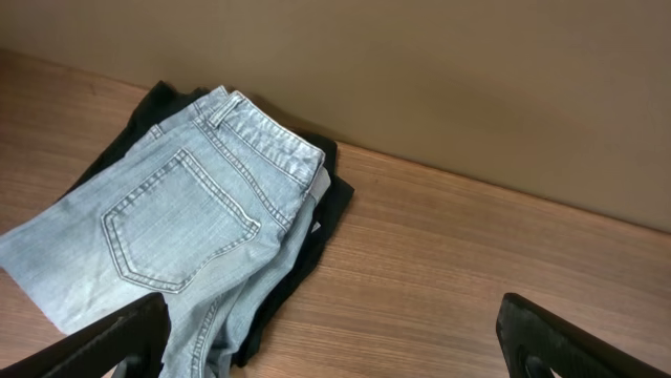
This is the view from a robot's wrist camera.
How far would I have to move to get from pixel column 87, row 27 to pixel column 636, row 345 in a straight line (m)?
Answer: 0.780 m.
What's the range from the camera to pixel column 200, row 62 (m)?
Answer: 0.404 m.
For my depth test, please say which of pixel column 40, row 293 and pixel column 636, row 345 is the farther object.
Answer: Pixel column 636, row 345.
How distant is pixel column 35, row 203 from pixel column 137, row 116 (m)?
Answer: 0.154 m.
